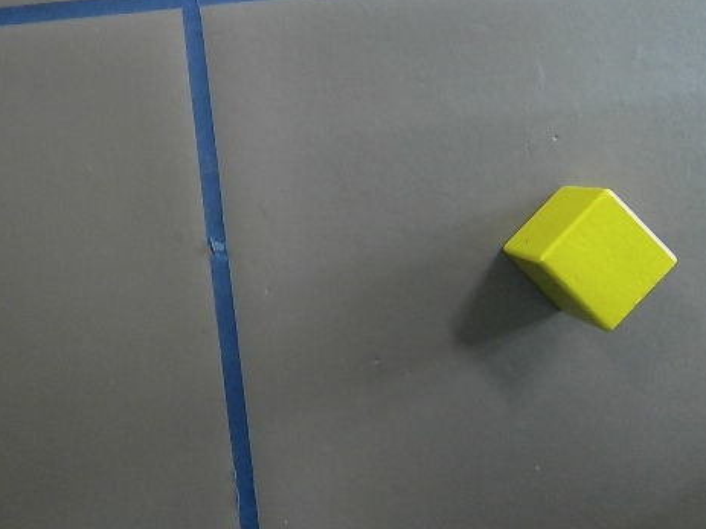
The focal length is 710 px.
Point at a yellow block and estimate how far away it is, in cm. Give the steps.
Pixel: (592, 255)
Edges: (542, 206), (638, 302)
Size in the image = sqrt((638 - 542)**2 + (302 - 206)**2) = 136 px
Physical size ~ 6.6 cm
Depth = focal length * physical size / size in the image = 710 * 6.6 / 136 = 34.5 cm
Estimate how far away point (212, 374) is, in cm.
37.4
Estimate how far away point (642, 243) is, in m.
0.340
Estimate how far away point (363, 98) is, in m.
0.383
